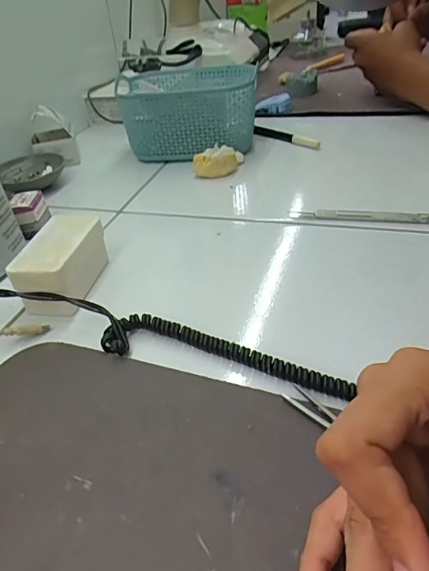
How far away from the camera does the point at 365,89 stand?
2.345 ft

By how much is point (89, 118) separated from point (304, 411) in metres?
0.598

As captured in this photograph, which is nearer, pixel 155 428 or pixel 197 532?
pixel 197 532

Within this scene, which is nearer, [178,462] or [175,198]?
[178,462]

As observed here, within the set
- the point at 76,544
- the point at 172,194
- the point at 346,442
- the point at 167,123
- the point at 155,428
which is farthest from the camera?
the point at 172,194

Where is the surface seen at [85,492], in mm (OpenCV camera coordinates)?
(-63, 101, 215)

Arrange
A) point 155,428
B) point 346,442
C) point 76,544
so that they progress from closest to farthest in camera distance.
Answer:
point 346,442 < point 76,544 < point 155,428

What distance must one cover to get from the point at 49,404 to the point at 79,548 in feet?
0.293

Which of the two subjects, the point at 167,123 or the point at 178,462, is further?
the point at 167,123

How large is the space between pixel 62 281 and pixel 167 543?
186 millimetres

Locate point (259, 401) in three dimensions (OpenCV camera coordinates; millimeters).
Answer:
(25, 65, 250)

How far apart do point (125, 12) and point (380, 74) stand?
0.426 meters

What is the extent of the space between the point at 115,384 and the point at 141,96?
36.0 centimetres

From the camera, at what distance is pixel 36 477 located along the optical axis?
222 mm

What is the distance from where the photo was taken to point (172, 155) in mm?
549

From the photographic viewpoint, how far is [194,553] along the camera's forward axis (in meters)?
0.189

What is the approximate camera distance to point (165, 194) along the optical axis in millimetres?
576

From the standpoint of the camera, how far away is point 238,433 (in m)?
0.235

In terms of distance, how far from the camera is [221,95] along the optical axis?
49.5cm

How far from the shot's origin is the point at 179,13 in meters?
0.824

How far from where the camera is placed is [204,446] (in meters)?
0.231

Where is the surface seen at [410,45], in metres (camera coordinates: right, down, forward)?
(0.241, -0.297, 0.571)

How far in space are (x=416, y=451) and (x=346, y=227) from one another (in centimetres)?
27.4
